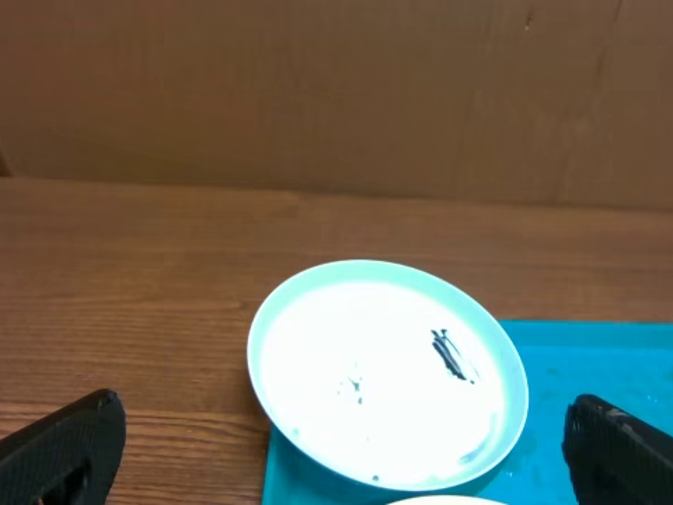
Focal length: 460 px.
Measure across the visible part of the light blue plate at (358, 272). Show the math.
Real size ~ 17.8 cm
Opposite edges: (254, 323), (521, 428)
Size in the image = sqrt((521 - 254)**2 + (428 - 323)**2) = 287 px
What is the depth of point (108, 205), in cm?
54.2
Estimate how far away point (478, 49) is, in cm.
51.5
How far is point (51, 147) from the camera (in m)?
0.60
